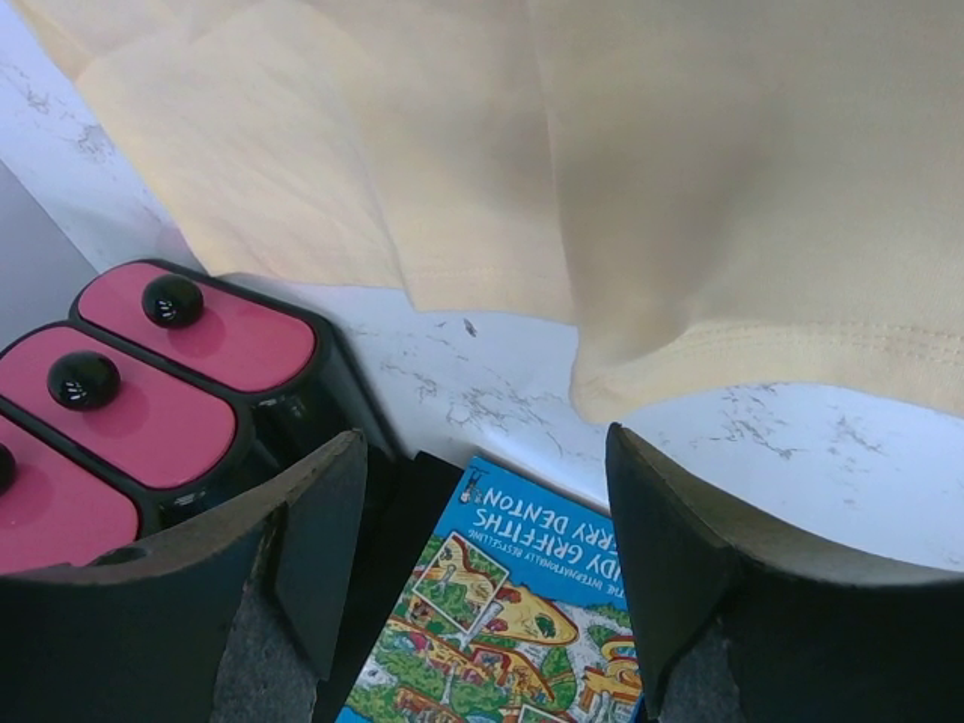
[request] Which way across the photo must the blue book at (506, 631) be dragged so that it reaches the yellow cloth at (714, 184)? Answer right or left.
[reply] Right
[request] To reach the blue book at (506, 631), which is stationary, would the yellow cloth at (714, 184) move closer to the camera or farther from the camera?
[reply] Farther
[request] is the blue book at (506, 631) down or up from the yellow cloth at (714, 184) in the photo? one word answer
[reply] Down
